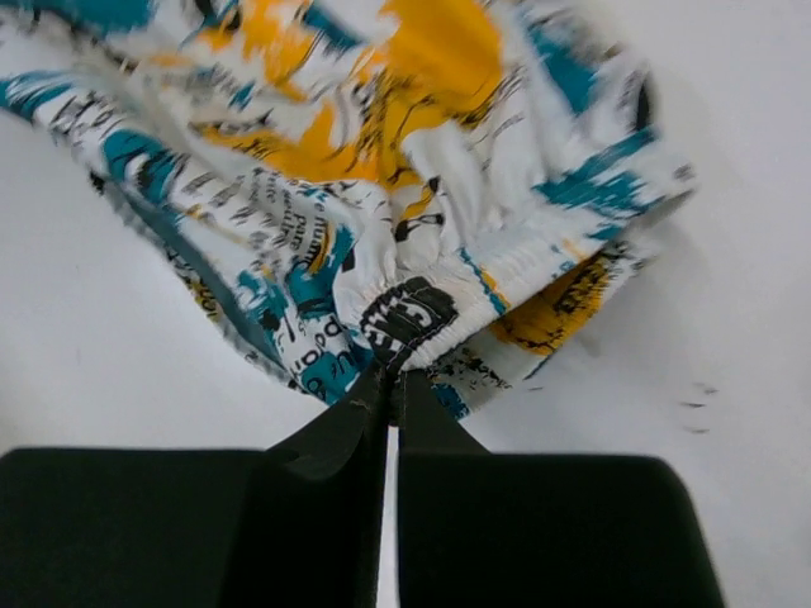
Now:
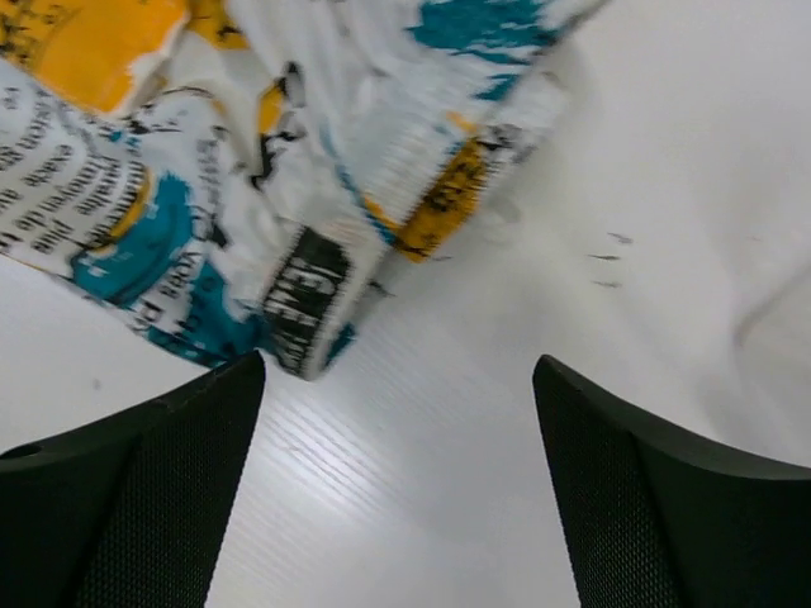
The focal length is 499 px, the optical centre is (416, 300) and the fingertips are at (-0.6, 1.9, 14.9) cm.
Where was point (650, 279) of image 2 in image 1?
[737, 430]
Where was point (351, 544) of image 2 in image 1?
out of view
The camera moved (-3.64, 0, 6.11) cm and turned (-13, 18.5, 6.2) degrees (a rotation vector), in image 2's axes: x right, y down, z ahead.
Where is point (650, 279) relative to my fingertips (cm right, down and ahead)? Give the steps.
In image 1: (737, 430)
Lens distortion: small
With the camera's turn undone = (737, 430) rotated by (13, -18.5, -6.2) degrees = (542, 282)
Shift in x = 542 - 650 = -108 px
Pixels from centre = 542 - 416 = 126 px
Depth = (focal length · move right - pixels from centre · move ahead) / shift = (499 · (-3.64) - 126 · 6.11) / (-108) = (-1816.36 - 769.86) / (-108) = -2586.22 / (-108) = 23.9 cm
Right of the camera = (x - centre x) · depth / focal length = (650 - 416) · 23.9 / 499 = 11.2 cm
Down from the camera = (y - centre y) · depth / focal length = (279 - 300) · 23.9 / 499 = -1.0 cm
From the fingertips = (right, down, depth) - fingertips = (11.2, -1.0, 23.9) - (-0.6, 1.9, 14.9) = (11.8, -2.9, 9.0) cm
Would the fingertips close on that exact spot? no
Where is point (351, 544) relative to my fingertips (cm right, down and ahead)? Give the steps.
In image 1: out of view, so can't triangulate
Depth ≈ 26.3 cm
Right of the camera ≈ -3.5 cm
Down from the camera ≈ 13.0 cm
From the fingertips = (right, down, depth) - fingertips = (-3.5, 13.0, 26.3) - (-0.6, 1.9, 14.9) = (-2.9, 11.1, 11.4) cm
Would the fingertips close on that exact spot? no
